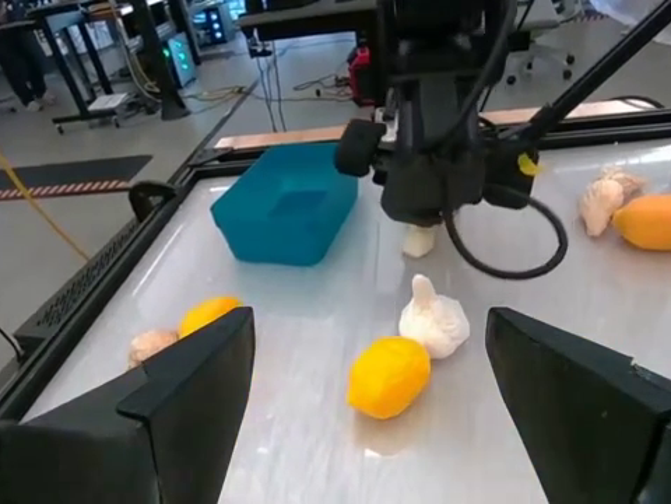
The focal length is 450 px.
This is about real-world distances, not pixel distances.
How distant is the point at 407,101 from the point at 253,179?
0.975ft

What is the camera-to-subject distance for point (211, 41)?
5453 mm

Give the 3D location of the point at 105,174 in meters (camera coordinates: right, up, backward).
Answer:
(-1.560, 0.525, -3.044)

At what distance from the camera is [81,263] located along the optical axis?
2.160 metres

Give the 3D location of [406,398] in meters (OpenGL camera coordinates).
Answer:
(0.049, -0.102, -0.315)

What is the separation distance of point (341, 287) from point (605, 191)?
0.938 ft

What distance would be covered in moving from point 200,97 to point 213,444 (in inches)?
182.01

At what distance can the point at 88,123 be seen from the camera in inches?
162.07

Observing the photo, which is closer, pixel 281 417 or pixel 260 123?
pixel 281 417

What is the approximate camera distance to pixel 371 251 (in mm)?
500

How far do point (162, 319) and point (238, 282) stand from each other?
0.085 metres

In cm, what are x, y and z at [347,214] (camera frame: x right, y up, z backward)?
(1.5, 4.6, -56.6)

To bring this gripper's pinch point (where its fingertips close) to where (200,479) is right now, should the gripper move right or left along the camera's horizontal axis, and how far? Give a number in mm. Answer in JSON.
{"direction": "left", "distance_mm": 32}

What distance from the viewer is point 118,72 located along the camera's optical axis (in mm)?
4388

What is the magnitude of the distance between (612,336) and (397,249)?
0.710 feet

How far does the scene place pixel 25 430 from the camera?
0.038 m

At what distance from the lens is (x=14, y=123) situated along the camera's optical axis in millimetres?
4426

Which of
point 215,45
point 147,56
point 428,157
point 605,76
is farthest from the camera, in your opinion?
point 215,45

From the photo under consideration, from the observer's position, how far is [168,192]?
0.648m

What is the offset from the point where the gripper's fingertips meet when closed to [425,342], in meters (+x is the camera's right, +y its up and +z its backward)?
(0.060, -0.049, -0.240)

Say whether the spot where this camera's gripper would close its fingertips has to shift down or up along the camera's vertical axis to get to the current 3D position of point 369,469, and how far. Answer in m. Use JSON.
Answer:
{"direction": "down", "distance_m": 0.124}

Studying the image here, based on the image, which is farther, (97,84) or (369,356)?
(97,84)

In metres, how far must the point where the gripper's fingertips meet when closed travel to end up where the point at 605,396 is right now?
0.053

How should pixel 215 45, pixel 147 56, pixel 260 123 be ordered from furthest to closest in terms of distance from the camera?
1. pixel 215 45
2. pixel 147 56
3. pixel 260 123

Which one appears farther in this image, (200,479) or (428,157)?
(428,157)

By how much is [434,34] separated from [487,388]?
25.2 cm

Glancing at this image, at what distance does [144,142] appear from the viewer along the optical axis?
11.411ft
